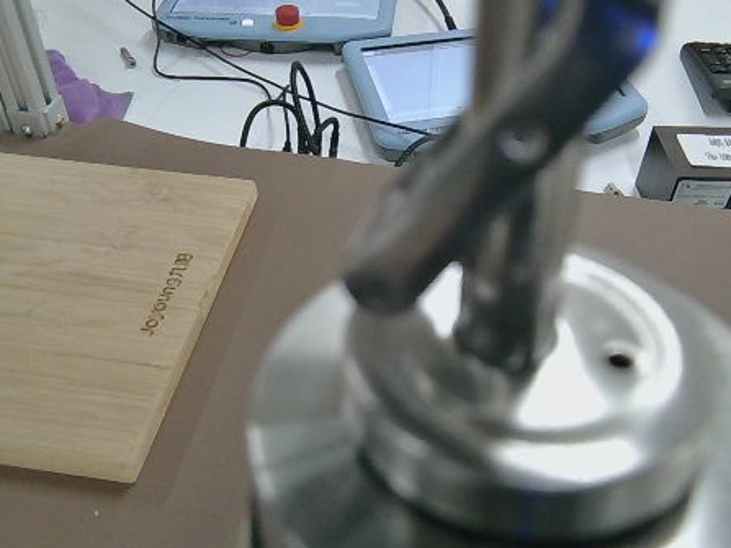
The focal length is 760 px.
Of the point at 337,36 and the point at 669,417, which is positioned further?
the point at 337,36

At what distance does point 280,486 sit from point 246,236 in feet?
1.363

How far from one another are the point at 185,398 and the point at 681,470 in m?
0.355

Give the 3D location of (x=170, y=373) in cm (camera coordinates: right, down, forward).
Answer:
(-10.9, 5.6, 43.0)

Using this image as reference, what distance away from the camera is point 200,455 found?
41.1 centimetres

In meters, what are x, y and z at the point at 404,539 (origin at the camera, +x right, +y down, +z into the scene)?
(0.006, 0.042, 0.122)

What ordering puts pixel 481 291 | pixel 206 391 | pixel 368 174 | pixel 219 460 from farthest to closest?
pixel 368 174, pixel 206 391, pixel 219 460, pixel 481 291

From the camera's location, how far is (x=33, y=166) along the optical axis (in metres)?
0.562

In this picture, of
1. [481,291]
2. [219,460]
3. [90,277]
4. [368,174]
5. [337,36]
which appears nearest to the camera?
[481,291]

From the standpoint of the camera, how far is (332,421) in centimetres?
14.0

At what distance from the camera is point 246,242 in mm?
531

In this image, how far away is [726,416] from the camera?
0.139 metres

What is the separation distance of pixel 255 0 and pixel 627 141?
497 millimetres

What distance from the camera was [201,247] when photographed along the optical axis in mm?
503

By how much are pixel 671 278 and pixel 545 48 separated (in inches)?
17.48

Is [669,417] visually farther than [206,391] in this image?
No

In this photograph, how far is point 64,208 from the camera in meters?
0.530

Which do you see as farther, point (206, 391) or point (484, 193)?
point (206, 391)

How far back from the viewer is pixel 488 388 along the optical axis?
0.423 ft

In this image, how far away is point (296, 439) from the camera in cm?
13.8

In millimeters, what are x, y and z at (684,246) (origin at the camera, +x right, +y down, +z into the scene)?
(226, -20, 529)

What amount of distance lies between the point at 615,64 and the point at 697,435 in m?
0.062

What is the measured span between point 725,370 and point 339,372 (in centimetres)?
7.4
